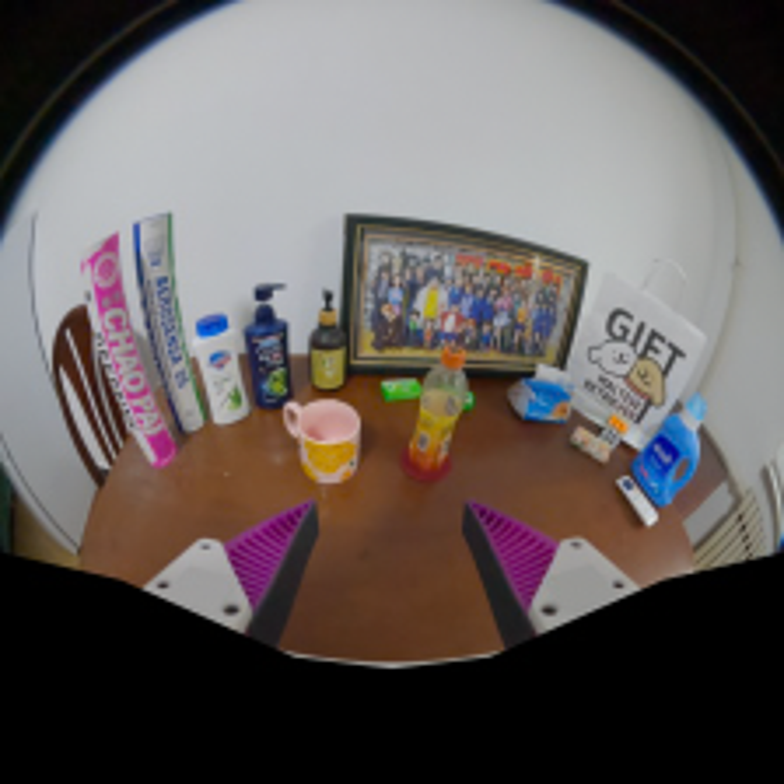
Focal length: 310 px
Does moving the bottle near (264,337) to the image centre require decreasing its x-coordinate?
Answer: No
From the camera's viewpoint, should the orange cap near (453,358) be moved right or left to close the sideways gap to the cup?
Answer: Left
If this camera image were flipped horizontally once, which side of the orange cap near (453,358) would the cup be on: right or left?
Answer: Right
